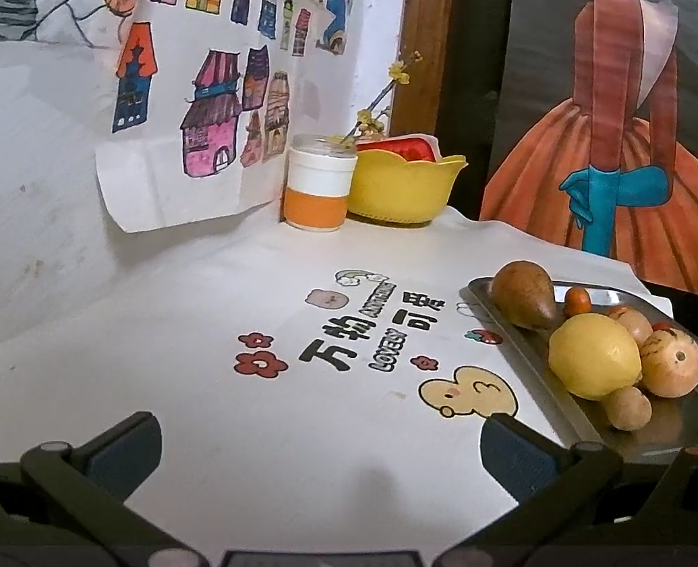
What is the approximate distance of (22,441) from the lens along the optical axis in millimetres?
178

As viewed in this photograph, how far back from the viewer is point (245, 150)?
465mm

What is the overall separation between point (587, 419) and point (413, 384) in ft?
0.345

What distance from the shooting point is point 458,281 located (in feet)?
1.645

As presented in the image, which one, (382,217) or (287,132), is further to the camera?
(382,217)

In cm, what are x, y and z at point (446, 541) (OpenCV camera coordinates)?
(4.0, 10.1, 17.6)

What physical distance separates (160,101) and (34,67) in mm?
125

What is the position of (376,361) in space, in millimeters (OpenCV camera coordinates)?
(18, 49, 313)

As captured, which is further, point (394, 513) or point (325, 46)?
point (325, 46)

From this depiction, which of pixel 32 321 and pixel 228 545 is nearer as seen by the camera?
pixel 228 545

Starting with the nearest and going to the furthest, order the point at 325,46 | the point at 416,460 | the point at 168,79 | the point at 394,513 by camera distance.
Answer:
the point at 394,513, the point at 416,460, the point at 168,79, the point at 325,46

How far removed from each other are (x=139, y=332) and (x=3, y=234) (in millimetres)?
106

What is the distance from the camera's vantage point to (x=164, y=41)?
325mm

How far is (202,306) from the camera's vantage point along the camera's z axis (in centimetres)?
34.8

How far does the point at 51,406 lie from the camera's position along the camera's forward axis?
205 millimetres

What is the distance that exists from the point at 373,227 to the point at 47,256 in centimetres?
45.2

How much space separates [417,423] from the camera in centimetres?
25.3

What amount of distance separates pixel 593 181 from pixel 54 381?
103.1 cm

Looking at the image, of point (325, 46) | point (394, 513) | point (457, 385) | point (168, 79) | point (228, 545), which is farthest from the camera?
point (325, 46)

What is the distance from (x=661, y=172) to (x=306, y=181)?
0.808 metres

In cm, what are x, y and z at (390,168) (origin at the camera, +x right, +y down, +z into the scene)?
(5.4, -14.5, 62.3)

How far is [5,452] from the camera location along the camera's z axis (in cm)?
16.8

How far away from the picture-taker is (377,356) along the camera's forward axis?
0.319m
